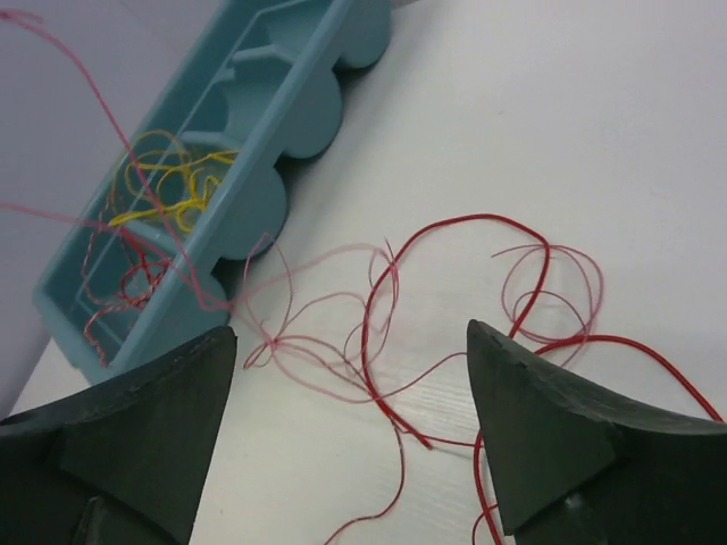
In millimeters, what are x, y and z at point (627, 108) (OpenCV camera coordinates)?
(178, -113, 300)

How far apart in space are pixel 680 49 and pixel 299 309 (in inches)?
13.40

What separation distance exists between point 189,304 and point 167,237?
0.298 feet

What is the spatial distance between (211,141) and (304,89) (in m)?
0.128

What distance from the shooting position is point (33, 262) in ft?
2.194

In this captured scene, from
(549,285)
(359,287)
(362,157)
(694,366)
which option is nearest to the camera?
(694,366)

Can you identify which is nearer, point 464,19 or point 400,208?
point 400,208

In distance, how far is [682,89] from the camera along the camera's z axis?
285mm

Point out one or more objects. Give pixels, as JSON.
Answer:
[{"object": "blue tray", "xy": [244, 126]}]

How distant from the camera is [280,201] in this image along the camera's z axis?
442mm

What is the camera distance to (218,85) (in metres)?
0.610

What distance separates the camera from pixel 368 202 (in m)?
0.407

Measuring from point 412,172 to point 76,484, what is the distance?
356 millimetres

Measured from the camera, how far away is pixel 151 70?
2.526 ft

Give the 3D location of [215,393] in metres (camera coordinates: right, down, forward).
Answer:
(-0.043, 0.034, 0.128)

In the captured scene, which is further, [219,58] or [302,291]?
[219,58]

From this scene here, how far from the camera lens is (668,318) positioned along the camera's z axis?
0.235 meters

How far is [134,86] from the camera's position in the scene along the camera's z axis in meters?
0.752
